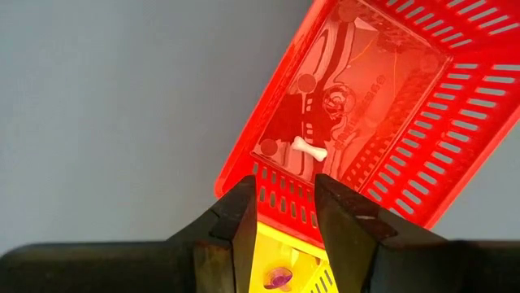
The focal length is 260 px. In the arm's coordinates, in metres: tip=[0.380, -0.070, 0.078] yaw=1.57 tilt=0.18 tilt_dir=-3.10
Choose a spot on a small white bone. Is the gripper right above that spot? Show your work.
Small white bone: pixel (301, 146)
Where the gripper would land: (274, 153)
Gap right in the image ≈ 0.018 m
Gap up in the image ≈ 0.006 m
Image right, in the arm's axes = (cos(yaw), sin(yaw)) = (cos(1.57), sin(1.57)) = (0.001, 1.000)
Image up, in the arm's axes = (-sin(yaw), cos(yaw)) = (-1.000, 0.001)
Move = gap right × image right + gap up × image up = 0.018 × (0.001, 1.000) + 0.006 × (-1.000, 0.001) = (-0.006, 0.018) m
Target = tip + move = (0.380, -0.070) + (-0.006, 0.018) = (0.374, -0.052) m
Distance to move = √((-0.006)² + 0.018²) = 0.019 m
Lined up (within 0.02 m)? 0.019 < 0.02, so yes
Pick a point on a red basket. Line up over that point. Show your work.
Red basket: pixel (392, 89)
Where the gripper would land: (274, 153)
Gap right in the image ≈ 0.079 m
Gap up in the image ≈ 0.045 m
Image right, in the arm's axes = (cos(yaw), sin(yaw)) = (cos(1.57), sin(1.57)) = (0.001, 1.000)
Image up, in the arm's axes = (-sin(yaw), cos(yaw)) = (-1.000, 0.001)
Move = gap right × image right + gap up × image up = 0.079 × (0.001, 1.000) + 0.045 × (-1.000, 0.001) = (-0.045, 0.079) m
Target = tip + move = (0.380, -0.070) + (-0.045, 0.079) = (0.335, 0.009) m
Distance to move = √((-0.045)² + 0.079²) = 0.091 m
Lined up to begin with (within 0.02 m)? 0.091 ≥ 0.02, so no
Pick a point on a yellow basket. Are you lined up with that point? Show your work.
Yellow basket: pixel (282, 251)
Where the gripper would land: (274, 153)
Gap right in the image ≈ 0.007 m
Gap up in the image ≈ -0.079 m
Image right, in the arm's axes = (cos(yaw), sin(yaw)) = (cos(1.57), sin(1.57)) = (0.001, 1.000)
Image up, in the arm's axes = (-sin(yaw), cos(yaw)) = (-1.000, 0.001)
Move = gap right × image right + gap up × image up = 0.007 × (0.001, 1.000) + (-0.079) × (-1.000, 0.001) = (0.079, 0.007) m
Target = tip + move = (0.380, -0.070) + (0.079, 0.007) = (0.459, -0.063) m
Distance to move = √(0.079² + 0.007²) = 0.079 m
Lined up (within 0.02 m)? 0.079 ≥ 0.02, so no
